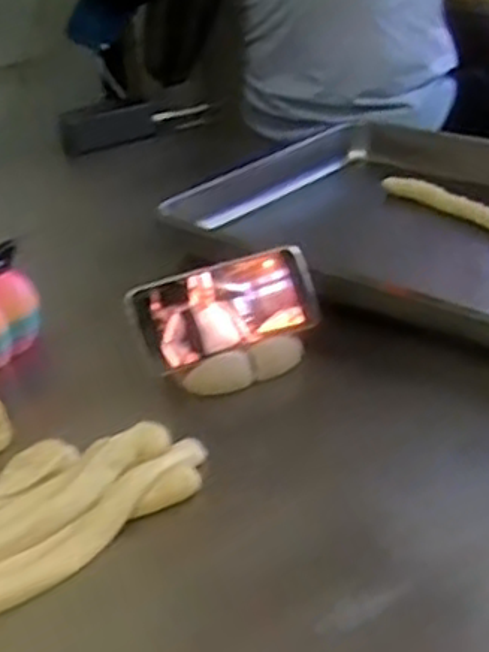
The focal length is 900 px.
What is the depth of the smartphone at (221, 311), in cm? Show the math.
Edges: (137, 338), (311, 279)
Real span parallel to the image plane ≈ 15.3 cm
Apparent span = √((311 − 137)² + (338 − 279)²) = 184 px
Depth = focal length × real span ÷ apparent span = 900 × 15.3 ÷ 184 = 74.8 cm
